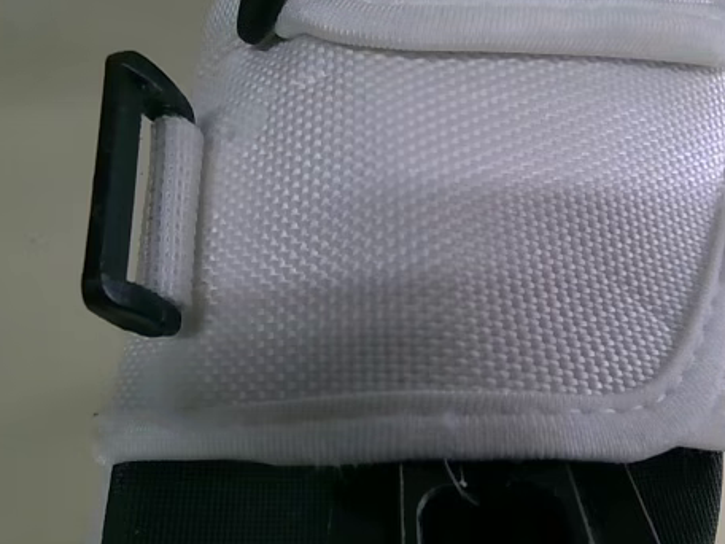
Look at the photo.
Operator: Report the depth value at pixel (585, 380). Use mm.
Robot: 66 mm.
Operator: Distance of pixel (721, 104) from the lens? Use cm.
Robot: I'd estimate 8.4 cm.
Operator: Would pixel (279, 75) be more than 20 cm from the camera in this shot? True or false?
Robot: False
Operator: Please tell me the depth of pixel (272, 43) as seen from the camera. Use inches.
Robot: I'd estimate 3.5 in.
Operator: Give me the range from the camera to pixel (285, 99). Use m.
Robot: About 0.084 m from the camera.
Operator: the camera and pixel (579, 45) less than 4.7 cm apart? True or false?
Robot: False
